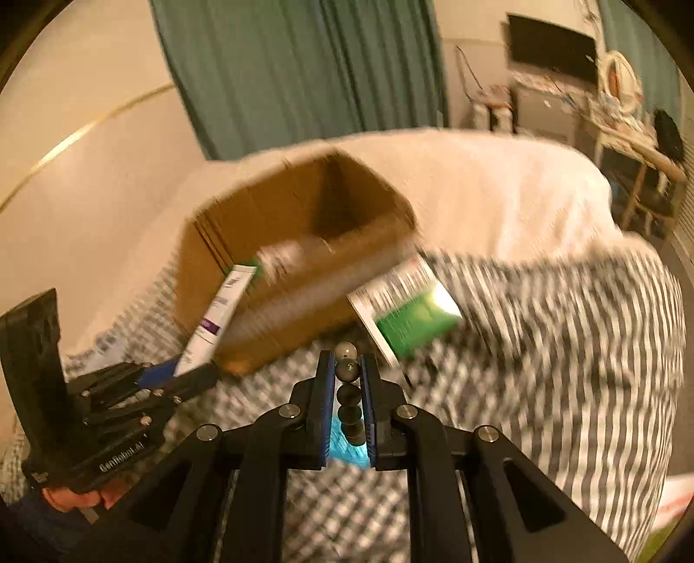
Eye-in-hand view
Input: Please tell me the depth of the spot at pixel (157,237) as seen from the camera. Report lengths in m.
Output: Approximately 0.728 m.
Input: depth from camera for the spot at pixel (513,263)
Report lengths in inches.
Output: Approximately 12.7 in.
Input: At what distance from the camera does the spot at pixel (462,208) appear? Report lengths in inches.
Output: Approximately 16.7 in.
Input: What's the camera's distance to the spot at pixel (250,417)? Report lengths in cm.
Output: Approximately 29.2 cm.
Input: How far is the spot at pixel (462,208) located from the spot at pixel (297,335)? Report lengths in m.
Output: Approximately 0.350 m.
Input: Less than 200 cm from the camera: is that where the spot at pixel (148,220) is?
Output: Yes.
